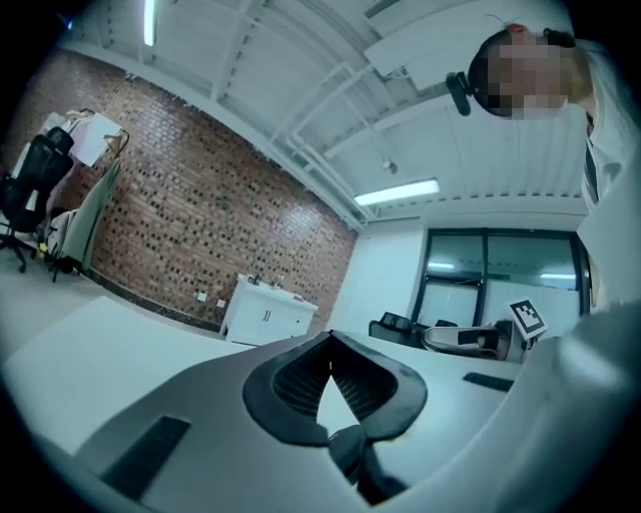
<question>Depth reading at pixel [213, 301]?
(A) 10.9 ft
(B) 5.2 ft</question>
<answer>(B) 5.2 ft</answer>
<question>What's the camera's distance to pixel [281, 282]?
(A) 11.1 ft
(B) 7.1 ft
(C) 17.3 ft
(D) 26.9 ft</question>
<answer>(B) 7.1 ft</answer>
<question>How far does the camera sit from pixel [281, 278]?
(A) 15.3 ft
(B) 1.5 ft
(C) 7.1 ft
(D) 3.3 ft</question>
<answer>(C) 7.1 ft</answer>
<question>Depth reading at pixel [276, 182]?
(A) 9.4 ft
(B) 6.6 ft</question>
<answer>(B) 6.6 ft</answer>
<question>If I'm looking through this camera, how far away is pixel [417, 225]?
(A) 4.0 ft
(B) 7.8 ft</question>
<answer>(B) 7.8 ft</answer>
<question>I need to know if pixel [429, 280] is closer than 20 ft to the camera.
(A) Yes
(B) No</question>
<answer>(A) Yes</answer>
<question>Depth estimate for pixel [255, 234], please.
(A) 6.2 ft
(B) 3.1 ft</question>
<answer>(A) 6.2 ft</answer>
